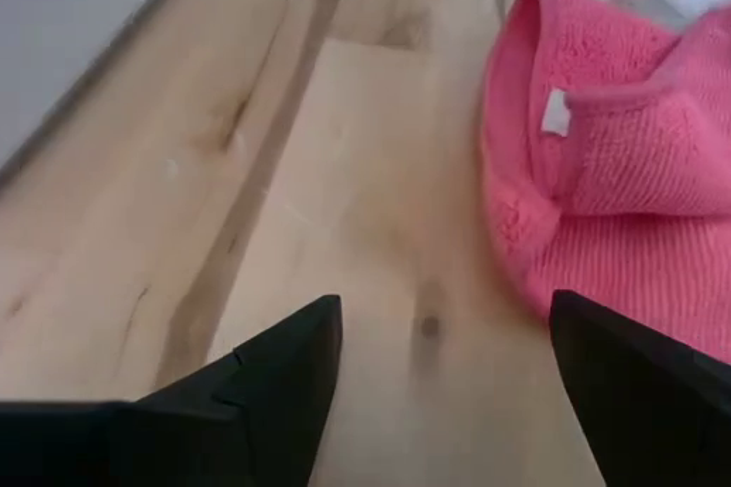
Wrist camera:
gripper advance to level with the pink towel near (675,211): 1.5 cm.
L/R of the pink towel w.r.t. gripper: Right.
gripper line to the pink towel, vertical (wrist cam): Up by 2.3 cm.
